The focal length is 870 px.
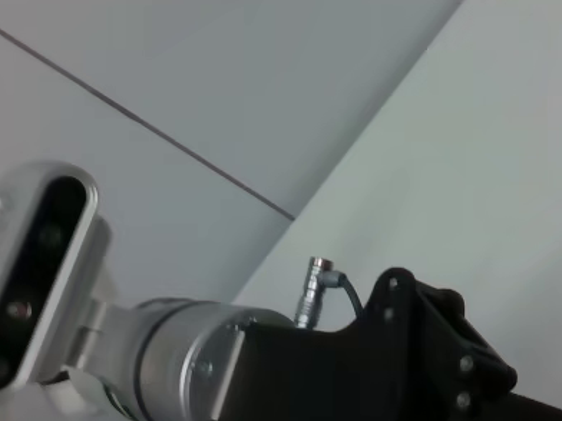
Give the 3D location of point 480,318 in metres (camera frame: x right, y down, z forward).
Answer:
(0.124, 0.067, 0.534)

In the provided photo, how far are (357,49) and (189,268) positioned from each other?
0.807 ft

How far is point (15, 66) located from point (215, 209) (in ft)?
0.68

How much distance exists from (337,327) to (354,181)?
5.65 inches

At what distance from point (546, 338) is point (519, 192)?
0.377 feet

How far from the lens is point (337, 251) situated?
69.9 cm

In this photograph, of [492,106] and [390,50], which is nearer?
[492,106]

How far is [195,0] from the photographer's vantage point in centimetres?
69.4

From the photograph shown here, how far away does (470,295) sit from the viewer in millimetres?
549

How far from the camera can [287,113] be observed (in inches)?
29.83

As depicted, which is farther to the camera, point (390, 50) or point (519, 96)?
point (390, 50)

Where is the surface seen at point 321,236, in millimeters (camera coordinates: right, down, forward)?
(34, 22, 730)

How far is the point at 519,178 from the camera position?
56.8 centimetres

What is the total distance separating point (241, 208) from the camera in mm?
781

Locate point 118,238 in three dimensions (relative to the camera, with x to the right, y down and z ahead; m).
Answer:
(-0.138, 0.023, 0.754)

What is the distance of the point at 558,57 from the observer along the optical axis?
23.68 inches

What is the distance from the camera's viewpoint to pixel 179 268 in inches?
30.88

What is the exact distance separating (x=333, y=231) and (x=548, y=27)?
23.6 cm

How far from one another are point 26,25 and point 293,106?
226 mm

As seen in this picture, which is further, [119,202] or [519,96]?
[119,202]

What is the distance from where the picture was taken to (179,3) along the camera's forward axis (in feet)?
2.27
